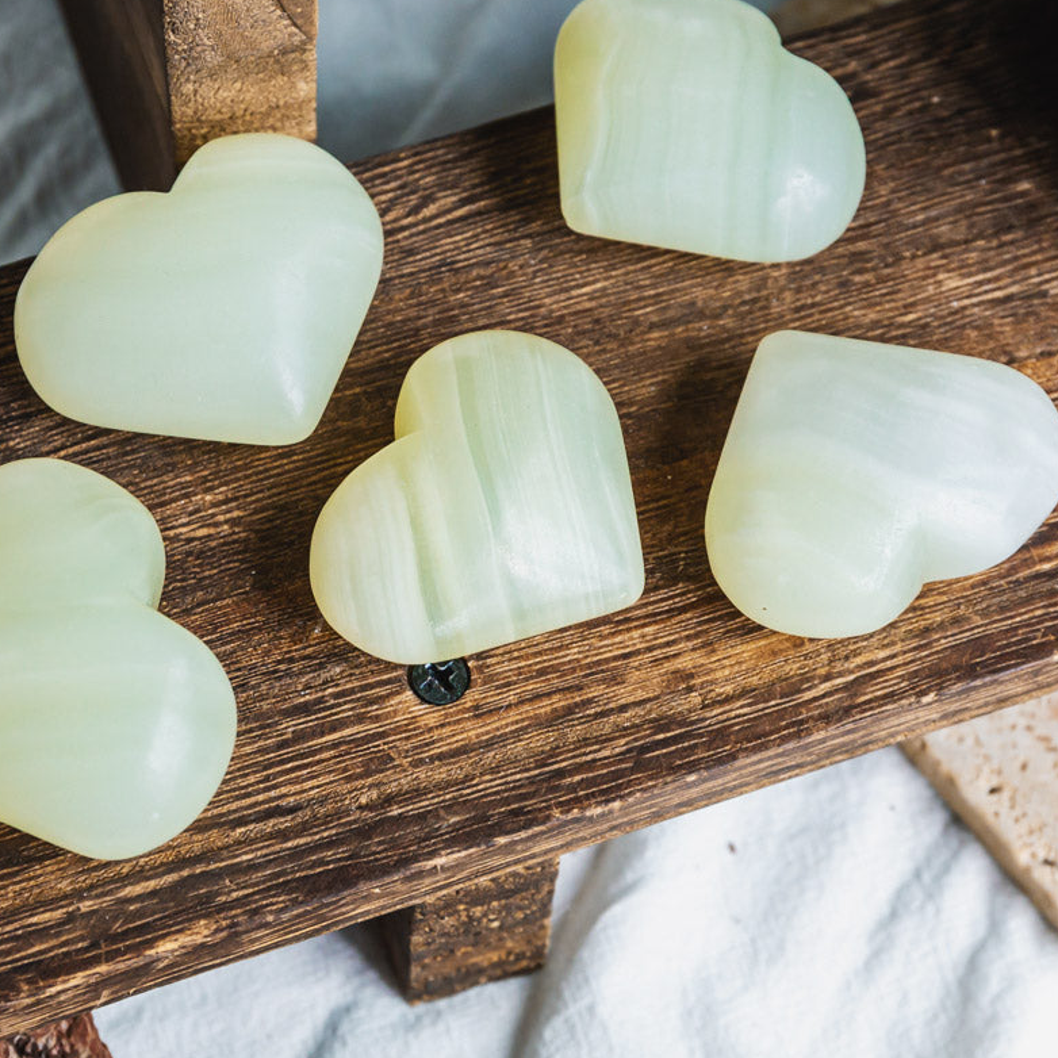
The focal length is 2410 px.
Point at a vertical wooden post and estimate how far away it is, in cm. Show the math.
Position in the image: (474, 934)
Edge pixels: (397, 969), (554, 894)
Span in pixels = √((554 − 397)² + (969 − 894)²) = 174 px
Real span ≈ 3.0 cm
Depth = focal length × real span / span in pixels = 2410 × 3.0 / 174 = 41.6 cm
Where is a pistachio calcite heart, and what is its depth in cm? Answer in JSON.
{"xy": [52, 667], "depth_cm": 33.9}
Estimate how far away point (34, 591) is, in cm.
34.4
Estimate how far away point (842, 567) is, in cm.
35.1
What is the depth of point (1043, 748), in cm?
45.9
